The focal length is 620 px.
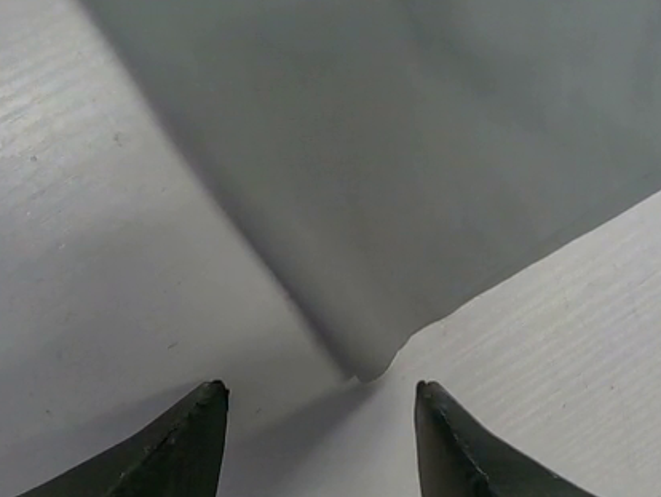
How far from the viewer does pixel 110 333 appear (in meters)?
0.14

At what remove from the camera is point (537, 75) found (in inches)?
6.11

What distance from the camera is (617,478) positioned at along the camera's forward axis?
0.19 metres

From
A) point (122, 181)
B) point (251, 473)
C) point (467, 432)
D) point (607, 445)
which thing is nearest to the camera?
point (467, 432)

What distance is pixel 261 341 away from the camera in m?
0.15

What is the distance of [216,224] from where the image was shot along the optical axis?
0.14 metres

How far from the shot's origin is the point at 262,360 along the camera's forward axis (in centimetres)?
15.1

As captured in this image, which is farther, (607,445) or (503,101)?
(607,445)

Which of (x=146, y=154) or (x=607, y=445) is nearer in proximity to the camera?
(x=146, y=154)

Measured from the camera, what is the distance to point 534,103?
156 mm

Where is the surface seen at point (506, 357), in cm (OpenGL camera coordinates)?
(4.9, -3.0, -17.0)

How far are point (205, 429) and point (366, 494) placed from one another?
6.5 cm

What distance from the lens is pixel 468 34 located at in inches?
5.84

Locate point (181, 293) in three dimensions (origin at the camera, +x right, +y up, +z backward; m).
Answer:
(-0.034, -0.010, -0.143)

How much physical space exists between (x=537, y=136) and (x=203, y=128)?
0.08 meters

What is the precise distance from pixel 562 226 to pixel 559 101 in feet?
0.11

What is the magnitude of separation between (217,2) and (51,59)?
0.04 m

